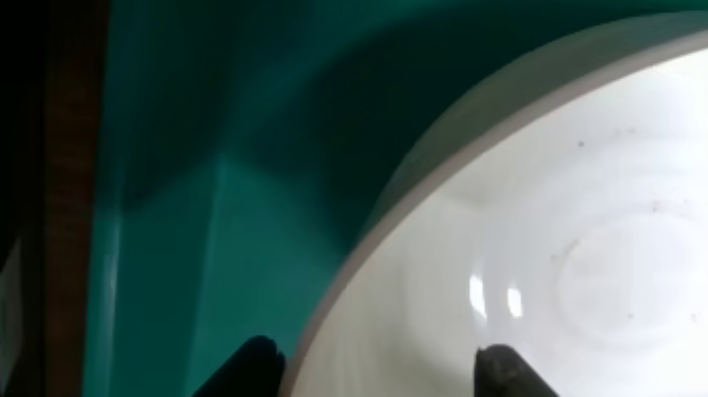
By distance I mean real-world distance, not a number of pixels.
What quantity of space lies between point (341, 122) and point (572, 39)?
3.9 centimetres

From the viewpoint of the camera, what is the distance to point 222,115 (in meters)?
0.113

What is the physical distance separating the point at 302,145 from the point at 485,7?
0.122ft

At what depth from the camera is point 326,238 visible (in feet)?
0.406

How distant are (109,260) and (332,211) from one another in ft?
0.135

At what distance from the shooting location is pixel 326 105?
0.111 m

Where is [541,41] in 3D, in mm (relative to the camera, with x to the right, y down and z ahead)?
(29, -25, 105)

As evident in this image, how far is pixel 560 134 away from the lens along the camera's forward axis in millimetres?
106

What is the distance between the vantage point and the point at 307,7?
0.105 m

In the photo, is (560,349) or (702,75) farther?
(560,349)

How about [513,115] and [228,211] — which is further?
[228,211]

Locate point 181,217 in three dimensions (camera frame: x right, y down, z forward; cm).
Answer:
(-3.0, 0.3, 12.2)

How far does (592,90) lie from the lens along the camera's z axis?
0.096 m

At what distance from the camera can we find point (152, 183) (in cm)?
11.9

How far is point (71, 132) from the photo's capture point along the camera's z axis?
0.117m

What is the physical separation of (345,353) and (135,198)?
0.045 m

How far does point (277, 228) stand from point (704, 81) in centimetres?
7.4

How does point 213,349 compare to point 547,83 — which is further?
point 213,349

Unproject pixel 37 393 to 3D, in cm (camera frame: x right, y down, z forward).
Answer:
(-6.2, 3.8, 14.1)

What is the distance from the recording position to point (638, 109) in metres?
0.104
